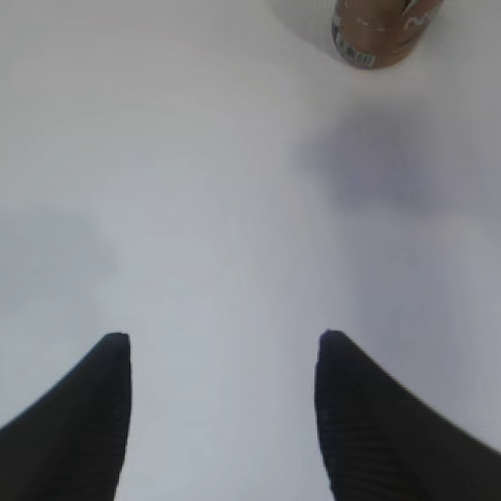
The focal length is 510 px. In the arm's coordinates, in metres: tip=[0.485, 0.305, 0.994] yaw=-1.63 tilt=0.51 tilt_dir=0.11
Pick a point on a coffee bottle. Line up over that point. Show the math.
Coffee bottle: at (384, 26)
Going straight down, the gripper lands at: (249, 327)
Offset right in the picture ~ 0.079 m
Offset up in the picture ~ 0.172 m
Picture right, in the arm's axes = (cos(yaw), sin(yaw)) = (cos(-1.63), sin(-1.63)) = (-0.059, -0.998)
Picture up, in the arm's axes = (-sin(yaw), cos(yaw)) = (0.998, -0.059)
Move = offset right * picture right + offset up * picture up = 0.079 * (-0.059, -0.998) + 0.172 * (0.998, -0.059) = (0.167, -0.089) m
Goal = tip + move = (0.485, 0.305) + (0.167, -0.089) = (0.652, 0.216) m
Length of the move = sqrt(0.167**2 + (-0.089)**2) = 0.189 m
Already lined up (within 0.02 m)? 0.189 >= 0.02, so no
